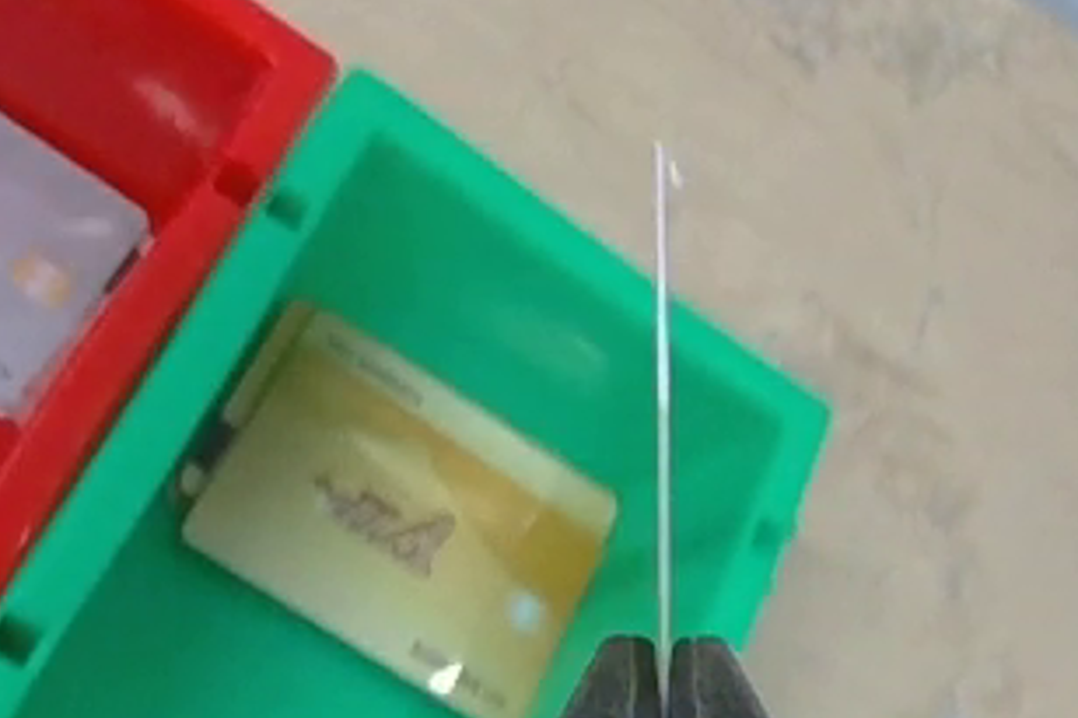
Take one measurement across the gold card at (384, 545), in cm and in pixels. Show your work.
True span ≈ 6.2 cm
Endpoints: (330, 632), (471, 407)
Apparent span = √((471 − 330)² + (632 − 407)²) = 266 px
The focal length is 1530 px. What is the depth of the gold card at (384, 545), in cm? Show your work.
Depth = focal length × true span ÷ apparent span = 1530 × 6.2 ÷ 266 = 35.7 cm
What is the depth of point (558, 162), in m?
0.398
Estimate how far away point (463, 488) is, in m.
0.350
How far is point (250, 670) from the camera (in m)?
0.321
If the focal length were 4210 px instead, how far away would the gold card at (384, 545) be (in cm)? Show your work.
Depth = focal length × true span ÷ apparent span = 4210 × 6.2 ÷ 266 = 98.1 cm
